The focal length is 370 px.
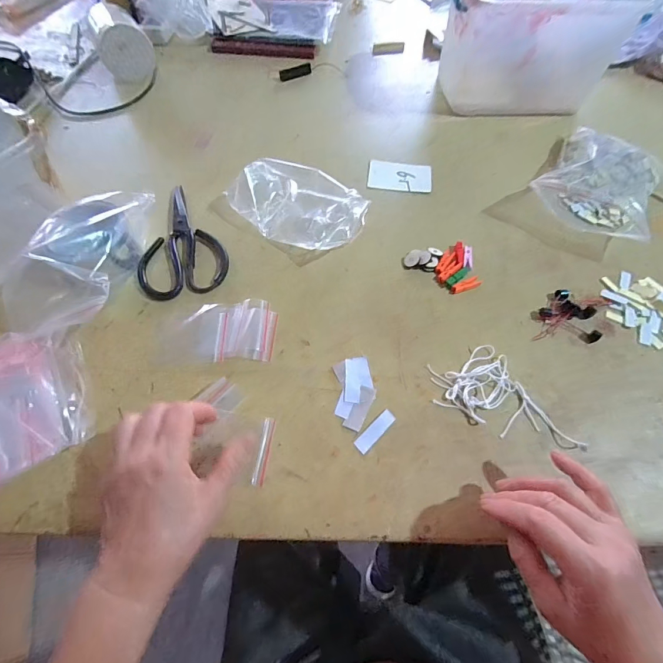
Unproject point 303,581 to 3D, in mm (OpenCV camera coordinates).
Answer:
(-36, 320, 474)

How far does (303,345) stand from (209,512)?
0.606 ft

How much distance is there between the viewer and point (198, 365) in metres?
0.387

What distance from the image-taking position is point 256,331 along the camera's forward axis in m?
0.398

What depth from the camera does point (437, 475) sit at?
0.337 metres

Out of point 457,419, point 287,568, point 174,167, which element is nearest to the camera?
point 457,419

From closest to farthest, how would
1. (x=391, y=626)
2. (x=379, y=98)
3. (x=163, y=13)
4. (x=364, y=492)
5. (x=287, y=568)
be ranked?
(x=364, y=492)
(x=391, y=626)
(x=287, y=568)
(x=379, y=98)
(x=163, y=13)

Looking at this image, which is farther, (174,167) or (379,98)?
(379,98)

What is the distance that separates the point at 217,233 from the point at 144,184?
164mm

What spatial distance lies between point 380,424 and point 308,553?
0.288 metres

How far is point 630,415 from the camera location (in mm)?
366

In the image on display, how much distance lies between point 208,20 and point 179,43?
7.6cm

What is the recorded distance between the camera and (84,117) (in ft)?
2.041

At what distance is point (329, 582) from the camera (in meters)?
0.474

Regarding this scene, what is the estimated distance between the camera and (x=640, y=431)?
0.358m

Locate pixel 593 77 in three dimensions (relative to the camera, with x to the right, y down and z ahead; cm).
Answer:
(42.0, -40.6, 59.1)

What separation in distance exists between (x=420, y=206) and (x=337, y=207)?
135 millimetres

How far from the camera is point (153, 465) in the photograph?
25.9 centimetres

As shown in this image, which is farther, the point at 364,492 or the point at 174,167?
the point at 174,167

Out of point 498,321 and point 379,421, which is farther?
point 498,321

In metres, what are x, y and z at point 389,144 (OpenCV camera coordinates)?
(0.092, -0.293, 0.580)

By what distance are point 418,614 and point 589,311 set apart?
410 millimetres

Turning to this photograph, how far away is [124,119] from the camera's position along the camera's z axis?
61.8 cm
